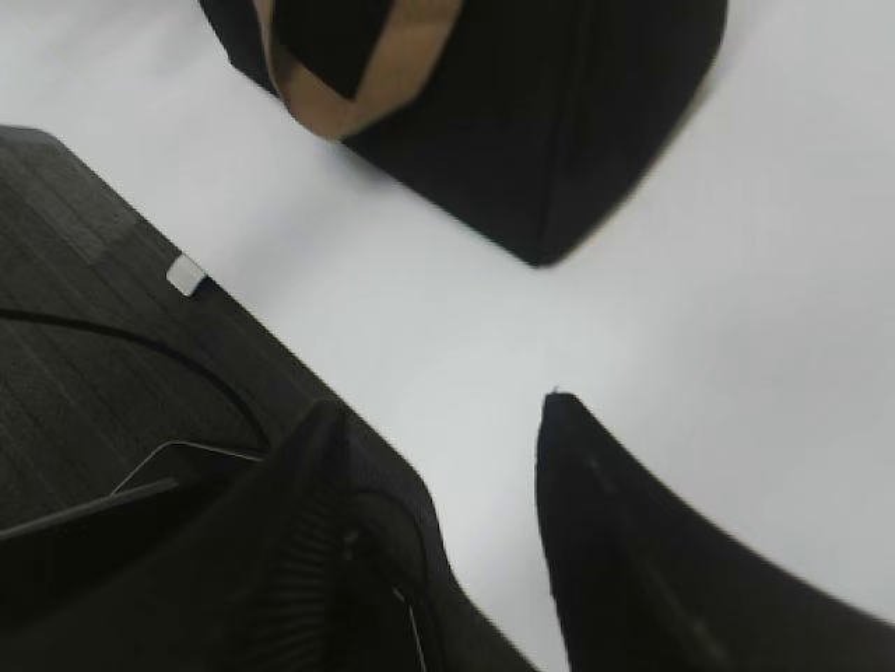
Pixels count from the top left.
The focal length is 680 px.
Q1. how far do the fingers have to go forward to get to the bag at (x=560, y=114)
Reply in plain English.
A1. Looks like 7.0 inches.

Q2. Does the bag at (x=560, y=114) lie left or right of the jaws? Reply in plain English.
A2. Pretty sure it's right.

Q3. how much up/down does the arm need to go, in the end effector's frame, to face the bag at (x=560, y=114) straight on
Reply in plain English.
A3. 1.2 inches up in the tool frame.

